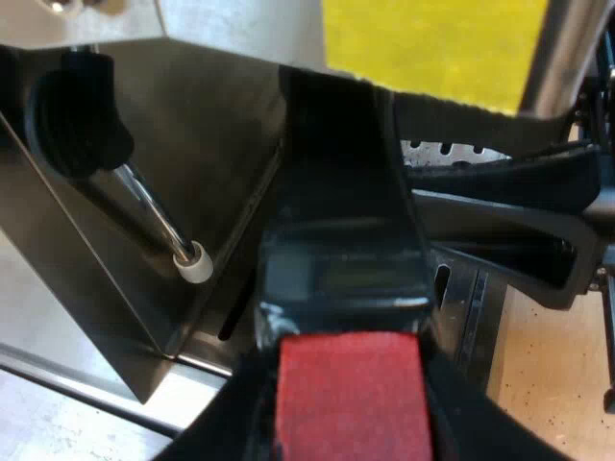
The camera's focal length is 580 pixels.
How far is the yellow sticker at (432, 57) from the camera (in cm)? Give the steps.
Physical size ≈ 2.7 cm
Edge pixels: (327, 57), (532, 57)
Size in pixels = 532 - 327 = 205 px
Depth = focal length · physical size / size in pixels = 580 · 2.7 / 205 = 7.6 cm
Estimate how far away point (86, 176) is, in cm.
15.3
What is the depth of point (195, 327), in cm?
24.0
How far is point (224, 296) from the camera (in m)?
0.249
